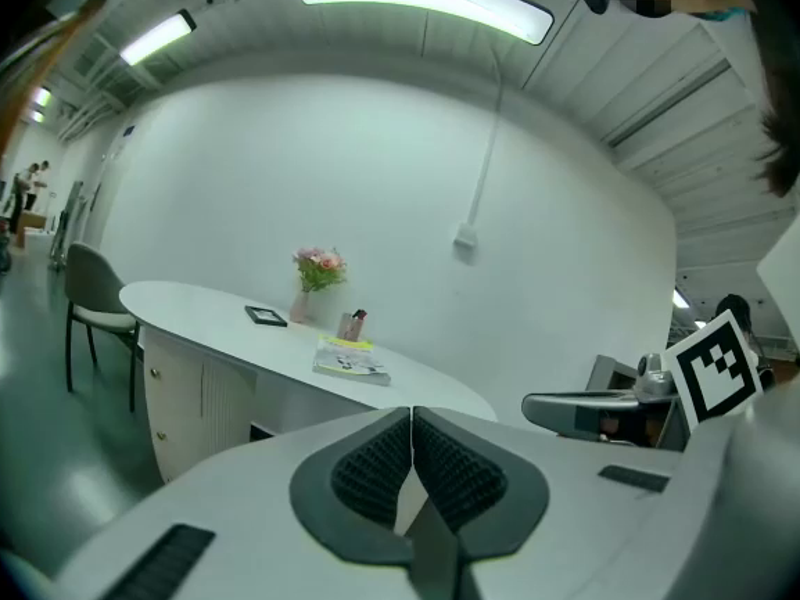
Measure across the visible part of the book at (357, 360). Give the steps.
Real size ~ 18.6 cm
Edges: (316, 354), (382, 365)
Size in the image = sqrt((382 - 316)**2 + (365 - 354)**2) = 67 px
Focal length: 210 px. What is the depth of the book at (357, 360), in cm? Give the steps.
Distance = focal length * real size / size in the image = 210 * 18.6 / 67 = 58.3 cm
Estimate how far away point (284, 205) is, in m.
0.874
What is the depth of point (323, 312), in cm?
90.2
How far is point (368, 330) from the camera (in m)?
0.919
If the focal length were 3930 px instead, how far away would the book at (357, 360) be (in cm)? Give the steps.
Distance = focal length * real size / size in the image = 3930 * 18.6 / 67 = 1091.0 cm
